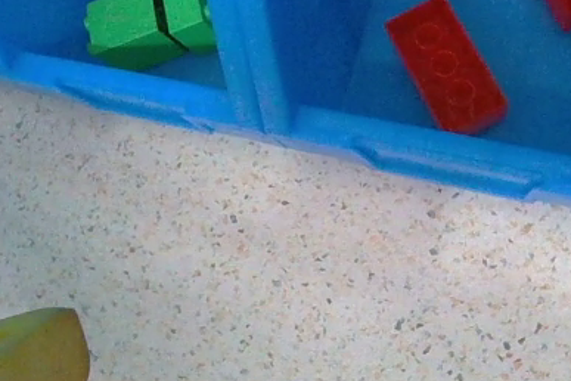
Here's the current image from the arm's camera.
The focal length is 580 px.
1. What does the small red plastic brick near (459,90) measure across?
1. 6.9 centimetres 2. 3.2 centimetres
2. 3.2 centimetres
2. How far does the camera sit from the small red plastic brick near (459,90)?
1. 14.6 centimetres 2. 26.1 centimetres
2. 26.1 centimetres
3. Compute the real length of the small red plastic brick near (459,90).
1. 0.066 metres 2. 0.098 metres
1. 0.066 metres
